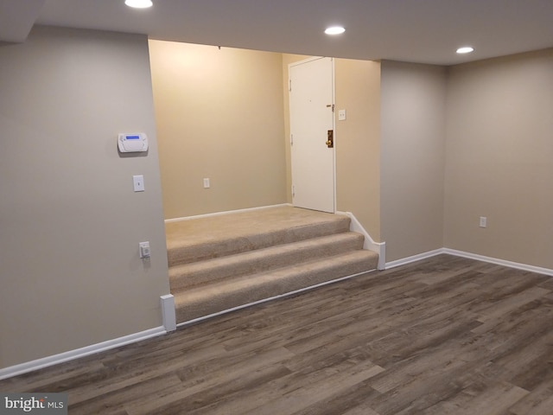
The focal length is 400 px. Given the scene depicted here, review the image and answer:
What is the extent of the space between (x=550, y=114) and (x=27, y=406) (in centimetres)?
487

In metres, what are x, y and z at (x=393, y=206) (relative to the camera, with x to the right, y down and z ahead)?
(1.30, -0.01, 4.50)

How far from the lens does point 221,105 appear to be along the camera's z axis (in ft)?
16.6

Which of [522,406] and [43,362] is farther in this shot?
[43,362]

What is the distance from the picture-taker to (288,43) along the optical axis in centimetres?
328

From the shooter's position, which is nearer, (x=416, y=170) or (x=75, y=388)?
(x=75, y=388)

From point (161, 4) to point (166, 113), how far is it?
2.50m

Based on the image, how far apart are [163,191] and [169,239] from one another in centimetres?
100

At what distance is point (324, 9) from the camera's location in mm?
2398

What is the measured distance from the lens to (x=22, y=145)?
2.57 m

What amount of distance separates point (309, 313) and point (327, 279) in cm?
76

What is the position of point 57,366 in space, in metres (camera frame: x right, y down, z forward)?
(-1.50, 1.08, 2.76)

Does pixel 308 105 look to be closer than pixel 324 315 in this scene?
No

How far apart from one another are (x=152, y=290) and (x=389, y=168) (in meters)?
2.74

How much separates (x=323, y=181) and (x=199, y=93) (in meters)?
1.86

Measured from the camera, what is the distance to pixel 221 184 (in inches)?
203

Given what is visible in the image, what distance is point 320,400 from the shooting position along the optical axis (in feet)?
7.50

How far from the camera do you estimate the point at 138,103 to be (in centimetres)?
293

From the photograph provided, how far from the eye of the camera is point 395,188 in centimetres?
448

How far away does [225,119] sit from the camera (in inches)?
201

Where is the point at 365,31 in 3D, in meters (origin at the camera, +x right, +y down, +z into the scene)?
(0.66, -1.29, 2.97)

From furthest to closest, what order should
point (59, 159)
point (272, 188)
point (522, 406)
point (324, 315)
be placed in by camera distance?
point (272, 188) → point (324, 315) → point (59, 159) → point (522, 406)

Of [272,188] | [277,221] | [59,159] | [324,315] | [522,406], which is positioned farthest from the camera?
[272,188]
